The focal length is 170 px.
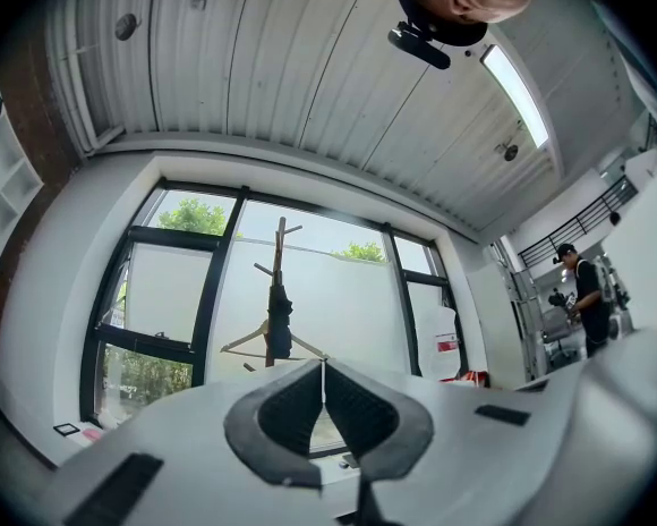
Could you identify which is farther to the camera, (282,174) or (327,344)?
(282,174)

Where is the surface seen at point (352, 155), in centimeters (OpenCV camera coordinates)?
(25.7, -110.0, 160.0)

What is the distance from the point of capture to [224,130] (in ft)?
4.100

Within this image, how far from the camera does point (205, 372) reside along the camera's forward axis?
29.62 inches

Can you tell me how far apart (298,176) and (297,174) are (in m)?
0.031

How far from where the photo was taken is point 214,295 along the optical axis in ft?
3.205

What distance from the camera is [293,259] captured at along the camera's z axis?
143.7cm

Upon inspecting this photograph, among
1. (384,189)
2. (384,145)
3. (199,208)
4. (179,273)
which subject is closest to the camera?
(179,273)

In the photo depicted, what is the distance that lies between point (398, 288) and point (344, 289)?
0.590 m

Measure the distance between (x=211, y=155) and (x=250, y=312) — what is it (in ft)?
4.724

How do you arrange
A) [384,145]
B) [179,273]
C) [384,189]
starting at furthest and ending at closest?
[384,189] > [384,145] > [179,273]

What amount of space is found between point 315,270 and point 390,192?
1202 mm

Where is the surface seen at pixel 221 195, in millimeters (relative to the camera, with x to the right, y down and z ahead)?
(-1053, -685, 1466)

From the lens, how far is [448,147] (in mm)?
1427

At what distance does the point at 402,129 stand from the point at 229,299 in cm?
209.7

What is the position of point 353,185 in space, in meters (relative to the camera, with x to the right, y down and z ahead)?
(0.270, -0.813, 1.706)

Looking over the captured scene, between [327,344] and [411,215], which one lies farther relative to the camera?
[411,215]

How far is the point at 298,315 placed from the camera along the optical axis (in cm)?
123.0

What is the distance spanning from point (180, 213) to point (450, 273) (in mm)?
3120

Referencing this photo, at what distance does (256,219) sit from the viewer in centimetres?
151.4

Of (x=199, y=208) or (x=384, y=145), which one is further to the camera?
(x=384, y=145)

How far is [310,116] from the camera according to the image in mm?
1251

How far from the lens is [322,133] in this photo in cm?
139.7
